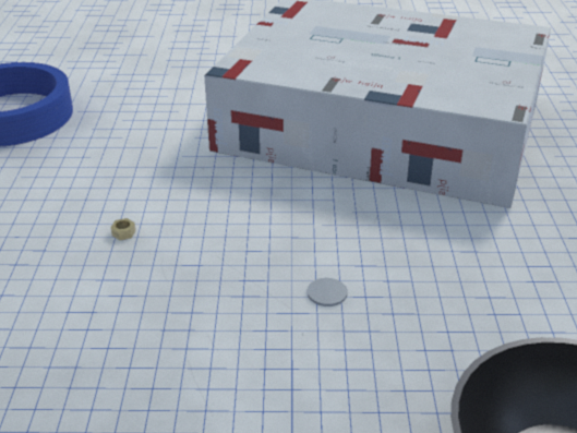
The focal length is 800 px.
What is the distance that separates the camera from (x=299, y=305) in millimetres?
431

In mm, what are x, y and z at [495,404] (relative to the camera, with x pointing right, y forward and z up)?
(92, 358, -83)

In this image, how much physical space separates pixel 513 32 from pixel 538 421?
1.049ft

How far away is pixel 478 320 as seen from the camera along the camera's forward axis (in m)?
0.422

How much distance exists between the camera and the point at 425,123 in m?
0.492

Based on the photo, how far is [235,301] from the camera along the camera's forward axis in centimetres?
43.4

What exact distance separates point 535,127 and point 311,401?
0.313 m

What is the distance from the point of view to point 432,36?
576 mm

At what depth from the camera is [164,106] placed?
619 mm

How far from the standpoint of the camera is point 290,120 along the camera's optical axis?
0.525m

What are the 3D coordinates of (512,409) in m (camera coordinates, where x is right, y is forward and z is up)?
(0.100, 0.361, -0.086)

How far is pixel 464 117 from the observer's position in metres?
0.481

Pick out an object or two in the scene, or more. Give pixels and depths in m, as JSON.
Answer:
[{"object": "box", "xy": [382, 96], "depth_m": 0.500}, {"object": "nut", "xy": [123, 229], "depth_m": 0.476}]
